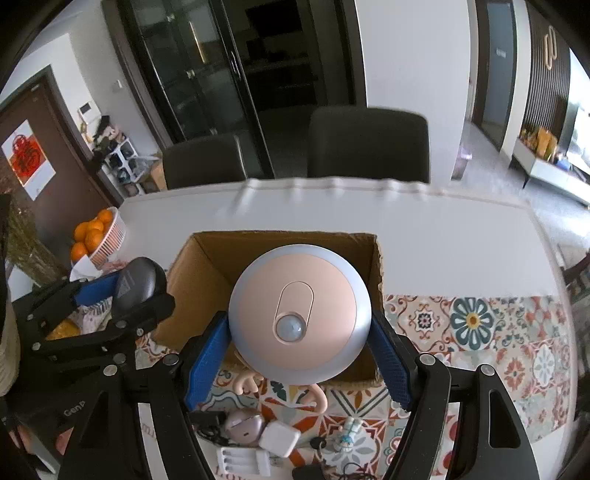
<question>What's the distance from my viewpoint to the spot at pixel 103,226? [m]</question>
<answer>0.536 metres</answer>
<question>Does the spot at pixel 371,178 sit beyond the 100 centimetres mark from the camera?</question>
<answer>no</answer>
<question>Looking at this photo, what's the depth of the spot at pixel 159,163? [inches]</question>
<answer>60.1 inches</answer>
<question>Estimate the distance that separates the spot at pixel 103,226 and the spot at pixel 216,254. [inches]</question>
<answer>22.7 inches</answer>
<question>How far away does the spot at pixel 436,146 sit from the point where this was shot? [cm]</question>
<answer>110.9 centimetres</answer>
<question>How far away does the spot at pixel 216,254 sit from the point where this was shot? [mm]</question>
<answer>311 millimetres</answer>
